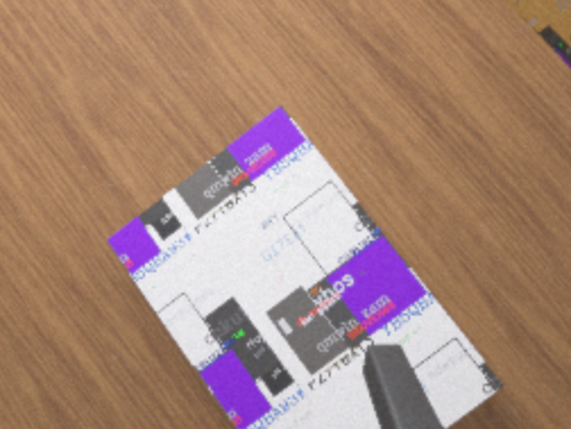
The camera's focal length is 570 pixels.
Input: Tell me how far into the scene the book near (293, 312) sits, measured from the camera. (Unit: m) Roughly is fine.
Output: about 0.39 m
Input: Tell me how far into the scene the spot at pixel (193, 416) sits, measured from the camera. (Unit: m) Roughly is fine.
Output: about 0.43 m
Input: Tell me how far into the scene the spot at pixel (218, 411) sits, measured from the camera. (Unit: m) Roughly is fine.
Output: about 0.43 m
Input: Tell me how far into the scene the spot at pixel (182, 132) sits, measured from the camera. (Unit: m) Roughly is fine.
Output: about 0.43 m
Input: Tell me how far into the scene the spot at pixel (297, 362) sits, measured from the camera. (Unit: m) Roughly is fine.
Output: about 0.39 m
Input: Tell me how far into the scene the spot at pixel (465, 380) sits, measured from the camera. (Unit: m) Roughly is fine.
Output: about 0.39 m
